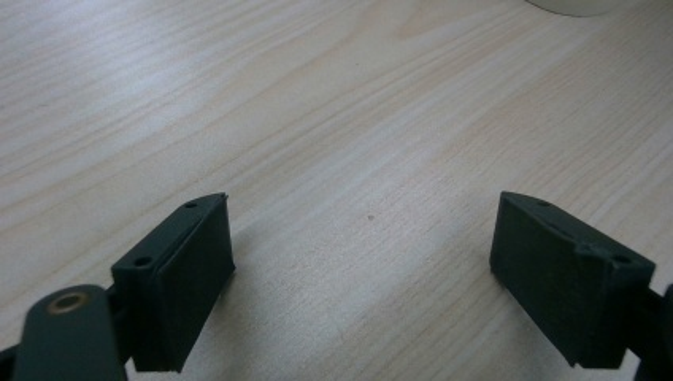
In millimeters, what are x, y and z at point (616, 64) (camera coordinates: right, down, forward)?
(123, -56, 150)

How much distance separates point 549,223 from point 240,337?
82 mm

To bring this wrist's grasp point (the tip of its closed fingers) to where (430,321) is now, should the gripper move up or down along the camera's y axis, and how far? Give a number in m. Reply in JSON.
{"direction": "down", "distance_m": 0.029}

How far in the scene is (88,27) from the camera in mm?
154

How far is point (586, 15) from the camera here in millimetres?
166

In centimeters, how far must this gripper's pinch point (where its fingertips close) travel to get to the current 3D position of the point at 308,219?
1.9

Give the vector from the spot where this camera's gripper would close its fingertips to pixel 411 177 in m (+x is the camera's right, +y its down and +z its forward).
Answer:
(0.017, -0.012, 0.007)

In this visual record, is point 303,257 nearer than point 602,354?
No

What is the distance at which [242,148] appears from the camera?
124 mm

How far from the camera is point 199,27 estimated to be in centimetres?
15.7

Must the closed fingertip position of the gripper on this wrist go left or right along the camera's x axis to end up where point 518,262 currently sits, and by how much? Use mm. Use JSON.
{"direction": "right", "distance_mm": 34}

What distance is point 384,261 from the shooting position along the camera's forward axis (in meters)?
0.10

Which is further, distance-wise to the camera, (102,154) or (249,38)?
(249,38)

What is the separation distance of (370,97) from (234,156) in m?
0.06

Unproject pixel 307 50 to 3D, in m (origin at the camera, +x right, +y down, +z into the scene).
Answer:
(-0.013, -0.062, 0.151)

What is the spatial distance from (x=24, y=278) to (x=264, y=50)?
11.7cm

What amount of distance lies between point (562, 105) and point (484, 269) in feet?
0.27

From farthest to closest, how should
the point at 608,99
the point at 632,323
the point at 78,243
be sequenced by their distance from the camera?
the point at 608,99 > the point at 78,243 > the point at 632,323

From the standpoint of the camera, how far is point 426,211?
11.4 cm

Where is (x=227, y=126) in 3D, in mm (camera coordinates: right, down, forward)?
(-41, -24, 129)

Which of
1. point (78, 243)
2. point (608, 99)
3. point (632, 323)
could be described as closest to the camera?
point (632, 323)

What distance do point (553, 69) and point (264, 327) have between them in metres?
0.15

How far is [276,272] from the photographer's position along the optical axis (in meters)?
0.10

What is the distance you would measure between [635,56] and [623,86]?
2.2cm

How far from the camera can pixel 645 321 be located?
2.29 inches

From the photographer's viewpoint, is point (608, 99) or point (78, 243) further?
point (608, 99)

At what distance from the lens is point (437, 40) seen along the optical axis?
6.14 inches
